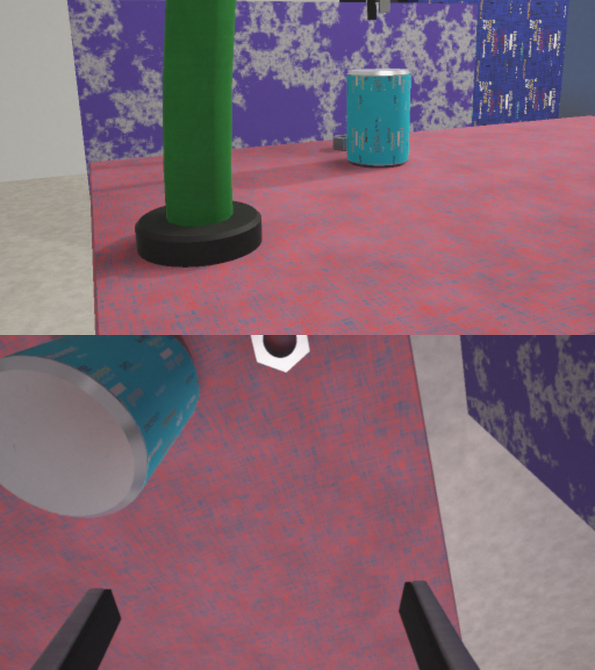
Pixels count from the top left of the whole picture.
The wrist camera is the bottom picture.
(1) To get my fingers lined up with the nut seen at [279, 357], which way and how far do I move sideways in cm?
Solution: 0.7 cm to the right.
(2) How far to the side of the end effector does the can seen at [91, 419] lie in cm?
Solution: 6.8 cm to the left.
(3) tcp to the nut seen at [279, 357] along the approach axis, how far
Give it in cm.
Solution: 15.8 cm.
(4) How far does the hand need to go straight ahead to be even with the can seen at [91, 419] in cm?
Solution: 6.7 cm.
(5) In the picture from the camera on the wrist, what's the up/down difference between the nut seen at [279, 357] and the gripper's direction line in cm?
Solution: 3.9 cm up.
